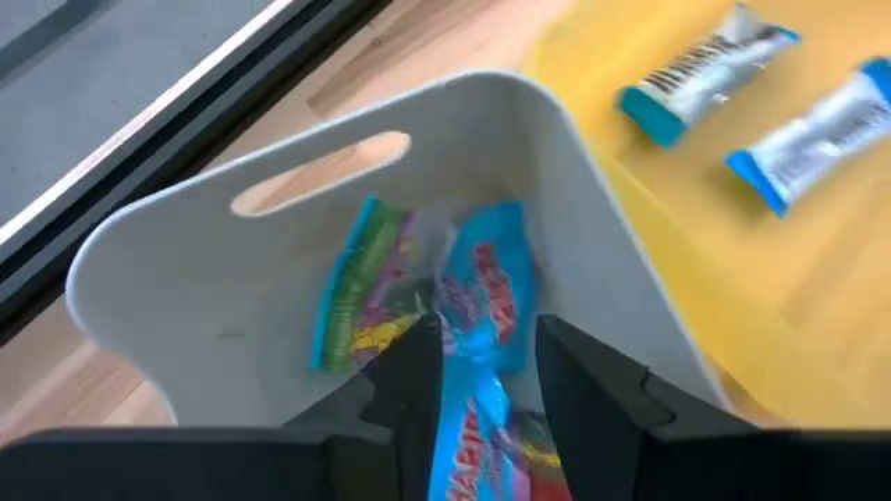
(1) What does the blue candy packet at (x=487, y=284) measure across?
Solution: Approximately 4 cm
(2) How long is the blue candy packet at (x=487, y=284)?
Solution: Approximately 6 cm
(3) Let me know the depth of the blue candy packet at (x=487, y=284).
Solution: Approximately 17 cm
